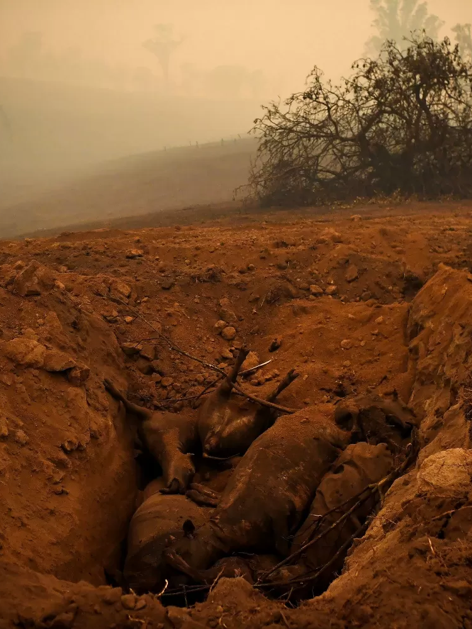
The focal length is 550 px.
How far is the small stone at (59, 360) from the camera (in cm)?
386.1
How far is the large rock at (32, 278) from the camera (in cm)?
446.7
